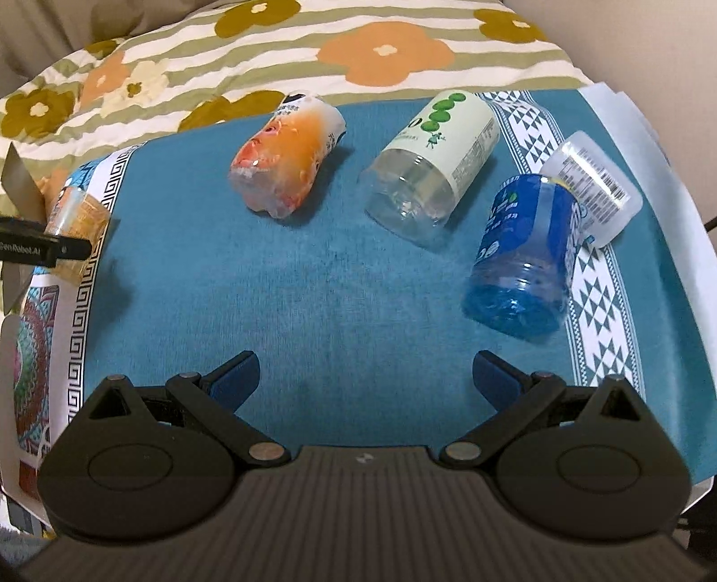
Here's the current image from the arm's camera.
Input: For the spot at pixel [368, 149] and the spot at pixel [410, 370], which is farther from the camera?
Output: spot at pixel [368, 149]
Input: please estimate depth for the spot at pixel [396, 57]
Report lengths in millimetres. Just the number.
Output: 593
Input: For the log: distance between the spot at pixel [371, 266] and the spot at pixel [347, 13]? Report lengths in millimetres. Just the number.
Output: 810
